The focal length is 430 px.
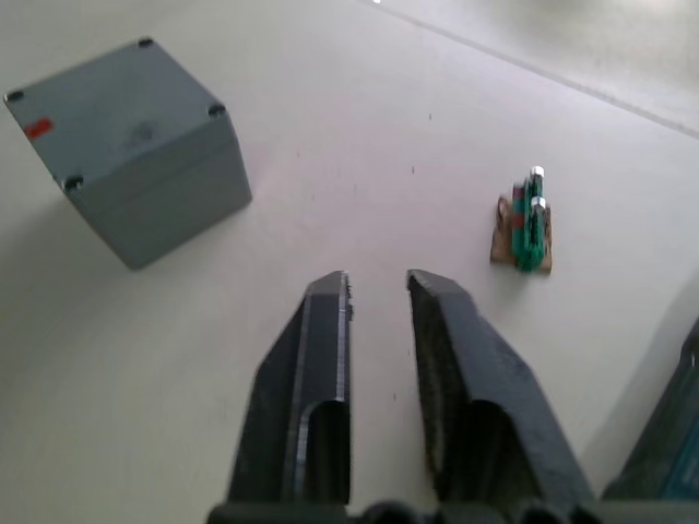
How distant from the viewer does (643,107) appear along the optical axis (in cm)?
23.5

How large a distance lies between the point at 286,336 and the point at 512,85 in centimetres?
23.7

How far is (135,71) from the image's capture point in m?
0.19

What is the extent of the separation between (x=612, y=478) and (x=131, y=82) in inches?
9.37

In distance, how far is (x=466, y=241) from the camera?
191 millimetres

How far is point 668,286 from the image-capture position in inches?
6.84

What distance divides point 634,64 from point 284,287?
24.9 centimetres

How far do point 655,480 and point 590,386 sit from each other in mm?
34

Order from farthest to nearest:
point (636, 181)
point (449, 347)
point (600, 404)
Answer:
point (636, 181), point (600, 404), point (449, 347)

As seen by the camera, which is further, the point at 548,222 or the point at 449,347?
the point at 548,222

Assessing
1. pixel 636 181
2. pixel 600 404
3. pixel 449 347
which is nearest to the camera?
pixel 449 347

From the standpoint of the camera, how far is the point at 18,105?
0.17m

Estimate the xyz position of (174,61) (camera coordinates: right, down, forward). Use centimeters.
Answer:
(-8.0, -8.9, 19.1)

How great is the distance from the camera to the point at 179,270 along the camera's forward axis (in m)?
0.19

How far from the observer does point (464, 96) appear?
24.7cm

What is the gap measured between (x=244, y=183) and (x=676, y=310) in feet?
0.63

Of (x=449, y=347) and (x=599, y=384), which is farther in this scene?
(x=599, y=384)

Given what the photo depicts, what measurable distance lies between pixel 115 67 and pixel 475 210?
176 millimetres

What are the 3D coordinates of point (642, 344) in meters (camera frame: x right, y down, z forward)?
(0.112, 0.033, 0.162)

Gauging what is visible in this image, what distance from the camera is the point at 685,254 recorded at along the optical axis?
181 mm

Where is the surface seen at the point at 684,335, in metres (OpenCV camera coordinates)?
(0.129, 0.030, 0.162)

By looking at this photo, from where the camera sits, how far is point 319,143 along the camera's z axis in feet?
0.76

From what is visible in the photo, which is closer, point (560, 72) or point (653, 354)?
point (653, 354)
